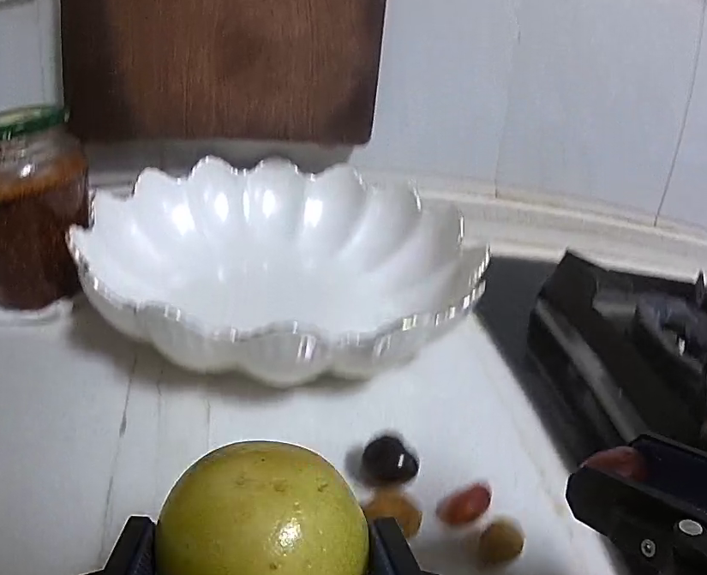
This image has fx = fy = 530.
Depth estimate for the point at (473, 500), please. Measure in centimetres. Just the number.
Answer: 24.0
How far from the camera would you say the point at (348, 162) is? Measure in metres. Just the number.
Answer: 0.510
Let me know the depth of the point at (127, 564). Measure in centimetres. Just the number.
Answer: 7.9
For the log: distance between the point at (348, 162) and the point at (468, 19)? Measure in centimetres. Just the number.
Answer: 19.1
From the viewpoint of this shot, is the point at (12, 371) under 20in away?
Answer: Yes
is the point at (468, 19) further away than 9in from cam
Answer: Yes
